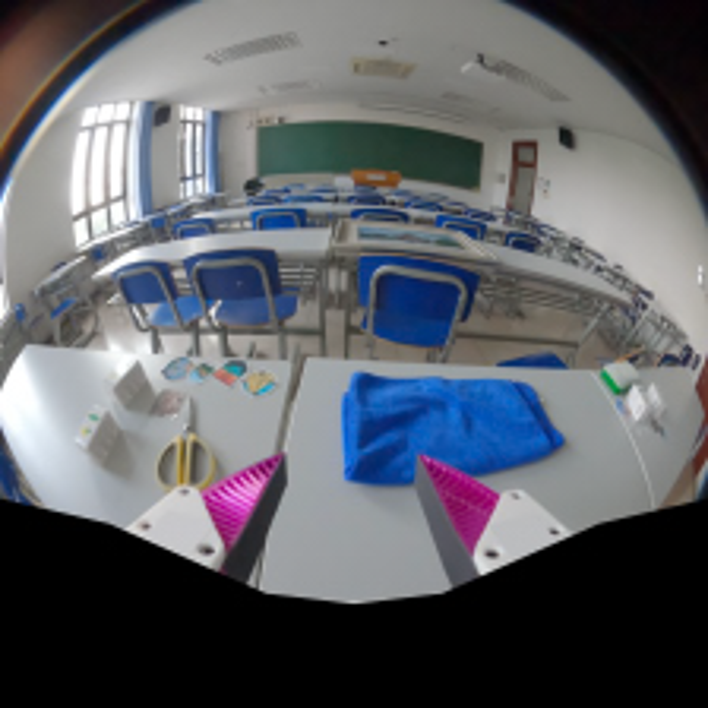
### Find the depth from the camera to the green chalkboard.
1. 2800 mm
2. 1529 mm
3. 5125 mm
3.

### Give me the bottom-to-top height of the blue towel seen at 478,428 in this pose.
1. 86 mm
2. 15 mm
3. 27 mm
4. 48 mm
3.

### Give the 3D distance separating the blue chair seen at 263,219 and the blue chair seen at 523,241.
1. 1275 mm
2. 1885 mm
2.

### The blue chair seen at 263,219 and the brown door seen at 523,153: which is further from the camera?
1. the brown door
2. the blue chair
1.

